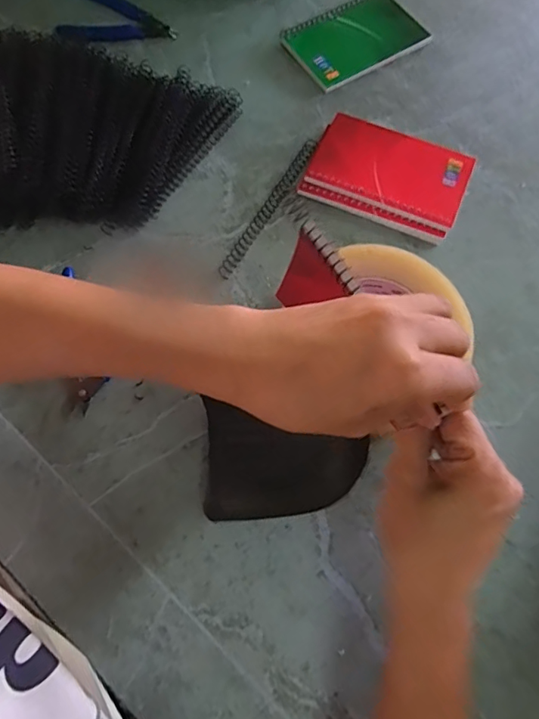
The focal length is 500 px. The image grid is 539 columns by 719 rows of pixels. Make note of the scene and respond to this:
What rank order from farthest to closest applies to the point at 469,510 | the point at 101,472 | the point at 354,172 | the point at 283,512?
the point at 354,172, the point at 101,472, the point at 283,512, the point at 469,510

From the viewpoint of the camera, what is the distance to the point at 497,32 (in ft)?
1.73

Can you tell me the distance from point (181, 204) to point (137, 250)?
0.194 ft

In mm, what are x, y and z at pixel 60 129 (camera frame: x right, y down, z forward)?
(-177, -195, 405)

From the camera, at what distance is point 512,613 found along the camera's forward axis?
0.35 meters

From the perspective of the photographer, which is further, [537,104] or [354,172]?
[537,104]

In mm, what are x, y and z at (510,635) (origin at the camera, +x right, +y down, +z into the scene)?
(154, 176, 347)

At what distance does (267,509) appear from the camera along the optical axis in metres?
0.34

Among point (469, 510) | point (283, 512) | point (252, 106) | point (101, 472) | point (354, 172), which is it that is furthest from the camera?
point (252, 106)

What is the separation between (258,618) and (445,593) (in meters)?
0.15

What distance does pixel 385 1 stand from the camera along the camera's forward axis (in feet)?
1.68

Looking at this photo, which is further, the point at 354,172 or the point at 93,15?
the point at 93,15

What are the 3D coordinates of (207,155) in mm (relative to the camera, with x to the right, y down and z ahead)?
(-59, -193, 461)

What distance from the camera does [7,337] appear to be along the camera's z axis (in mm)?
242

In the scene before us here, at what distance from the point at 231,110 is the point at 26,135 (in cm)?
19.1

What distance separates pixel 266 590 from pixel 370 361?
21.4 cm

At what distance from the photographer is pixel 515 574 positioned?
360mm

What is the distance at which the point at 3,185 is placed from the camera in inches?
14.82

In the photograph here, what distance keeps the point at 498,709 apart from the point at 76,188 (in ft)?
1.52

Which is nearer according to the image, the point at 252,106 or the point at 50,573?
the point at 50,573

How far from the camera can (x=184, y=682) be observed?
335 millimetres

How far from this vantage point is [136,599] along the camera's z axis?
0.35 metres
